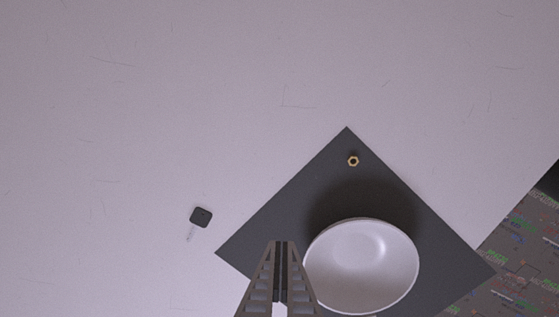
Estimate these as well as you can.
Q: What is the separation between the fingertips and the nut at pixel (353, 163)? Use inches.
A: 11.5
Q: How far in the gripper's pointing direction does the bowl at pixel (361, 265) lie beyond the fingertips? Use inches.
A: 10.6
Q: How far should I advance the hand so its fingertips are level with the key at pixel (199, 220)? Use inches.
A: 10.6
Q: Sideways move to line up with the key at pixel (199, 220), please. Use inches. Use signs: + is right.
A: -4.8
